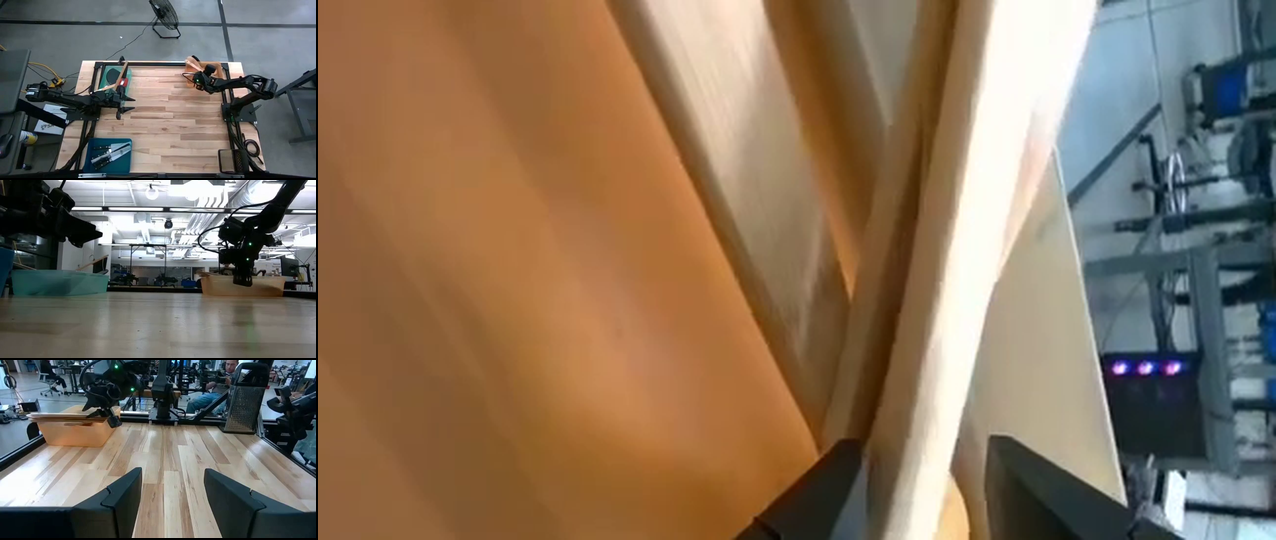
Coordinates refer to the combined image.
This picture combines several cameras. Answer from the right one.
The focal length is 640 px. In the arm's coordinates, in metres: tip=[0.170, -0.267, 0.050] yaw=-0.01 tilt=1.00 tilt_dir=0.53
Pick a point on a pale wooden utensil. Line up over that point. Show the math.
Pale wooden utensil: at (921, 294)
Where the gripper would land: (699, 443)
Offset right in the picture ~ -0.014 m, after correcting for the viewing angle (in raw pixels, the point is right of the landing spot)
Offset up in the picture ~ 0.026 m
Picture right, in the arm's axes = (cos(yaw), sin(yaw)) = (cos(-0.01), sin(-0.01)) = (1.000, -0.010)
Picture up, in the arm's axes = (-sin(yaw), cos(yaw)) = (0.010, 1.000)
Move = offset right * picture right + offset up * picture up = -0.014 * (1.000, -0.010) + 0.026 * (0.010, 1.000) = (-0.014, 0.026) m
Goal = tip + move = (0.170, -0.267) + (-0.014, 0.026) = (0.156, -0.241) m
Length of the move = sqrt((-0.014)**2 + 0.026**2) = 0.030 m
Lined up before moving (within 0.02 m)? 0.030 >= 0.02, so no
